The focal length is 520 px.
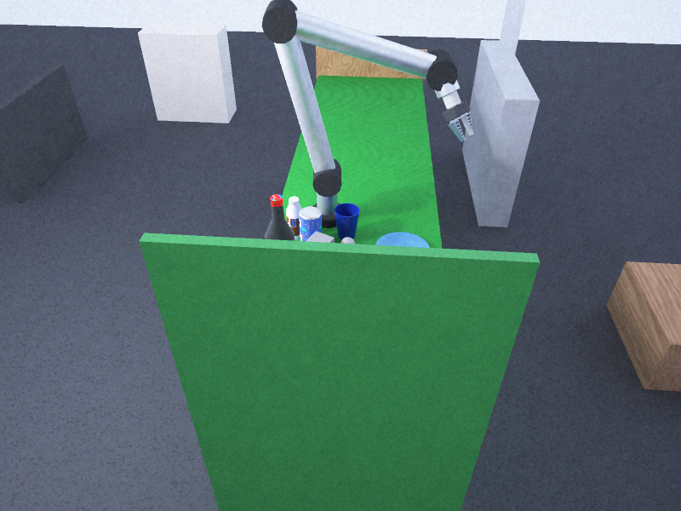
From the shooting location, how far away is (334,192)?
1.611 m

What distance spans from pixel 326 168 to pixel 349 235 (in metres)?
0.217

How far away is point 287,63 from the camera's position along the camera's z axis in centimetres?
137.6

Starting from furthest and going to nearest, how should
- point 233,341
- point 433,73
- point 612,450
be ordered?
point 612,450
point 433,73
point 233,341

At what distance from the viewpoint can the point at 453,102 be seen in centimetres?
150.8

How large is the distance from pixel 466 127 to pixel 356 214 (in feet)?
1.379

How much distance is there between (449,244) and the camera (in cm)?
267.5

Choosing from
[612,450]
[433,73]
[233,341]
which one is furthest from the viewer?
[612,450]

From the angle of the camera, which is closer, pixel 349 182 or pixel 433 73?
pixel 433 73

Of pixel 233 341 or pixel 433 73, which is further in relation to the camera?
pixel 433 73

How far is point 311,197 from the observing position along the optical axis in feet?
5.999

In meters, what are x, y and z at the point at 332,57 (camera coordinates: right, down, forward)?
(-0.041, -1.006, 2.668)

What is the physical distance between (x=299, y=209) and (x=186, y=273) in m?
0.831

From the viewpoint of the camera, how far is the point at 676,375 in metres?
1.921

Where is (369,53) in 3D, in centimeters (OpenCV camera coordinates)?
(7.6, -54.1, 140.4)

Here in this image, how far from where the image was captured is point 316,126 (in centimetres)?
149.1

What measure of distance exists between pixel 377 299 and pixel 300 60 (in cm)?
84.9

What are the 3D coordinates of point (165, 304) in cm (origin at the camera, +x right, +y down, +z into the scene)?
(-27.4, 7.7, 82.1)

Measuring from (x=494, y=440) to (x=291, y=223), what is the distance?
1026mm

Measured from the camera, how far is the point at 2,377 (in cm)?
201.0

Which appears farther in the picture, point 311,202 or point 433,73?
point 311,202

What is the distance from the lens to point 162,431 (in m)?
1.836

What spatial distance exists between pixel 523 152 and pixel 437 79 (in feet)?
3.910
